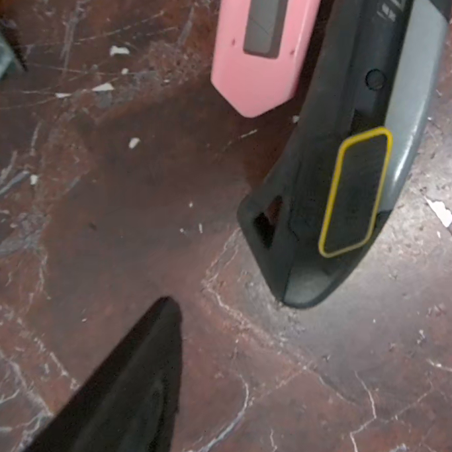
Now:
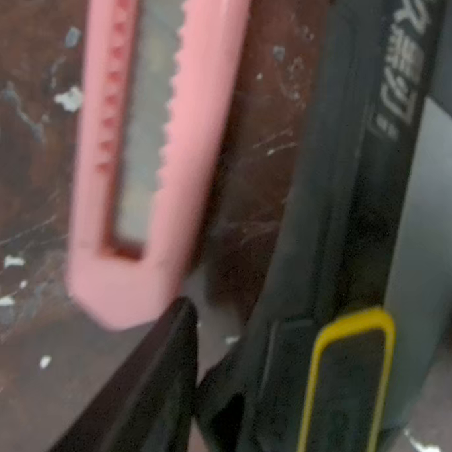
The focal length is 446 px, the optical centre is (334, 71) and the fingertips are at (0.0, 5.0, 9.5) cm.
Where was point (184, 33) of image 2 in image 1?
out of view
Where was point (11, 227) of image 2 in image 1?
[122, 20]
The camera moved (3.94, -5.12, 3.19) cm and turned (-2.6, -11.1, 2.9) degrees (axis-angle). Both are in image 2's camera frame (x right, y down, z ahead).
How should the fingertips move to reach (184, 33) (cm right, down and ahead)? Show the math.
Same point in image 1: out of view, so can't triangulate
Depth ≈ 7.9 cm
Right of the camera = (x - centre x) · depth / focal length = (184 - 334) · 7.9 / 446 = -2.7 cm
Down from the camera = (y - centre y) · depth / focal length = (33 - 71) · 7.9 / 446 = -0.7 cm
From the fingertips = (right, down, depth) - fingertips = (-2.7, -0.7, 7.9) - (0.0, 5.0, 9.5) = (-2.7, -5.7, -1.6) cm
Would the fingertips close on that exact spot? no
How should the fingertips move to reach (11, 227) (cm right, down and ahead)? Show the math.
Same point in image 1: (122, 20)
Lens distortion: small
Corrected for the turn = (122, 20) rotated by (2.6, 11.1, -2.9) degrees = (217, 12)
Parallax in y = 12 - 227 = -215 px
Pixels from centre = 12 - 71 = -59 px
Depth = (focal length · move down - pixels from centre · move ahead) / parallax = (446 · (-5.12) - (-59) · 3.19) / (-215) = (-2283.52 - (-188.21)) / (-215) = -2095.31 / (-215) = 9.7 cm
Right of the camera ≈ -7.1 cm
Down from the camera ≈ 3.2 cm
From the fingertips = (right, down, depth) - fingertips = (-7.1, 3.2, 9.7) - (0.0, 5.0, 9.5) = (-7.1, -1.8, 0.2) cm
Would the fingertips close on that exact spot? no
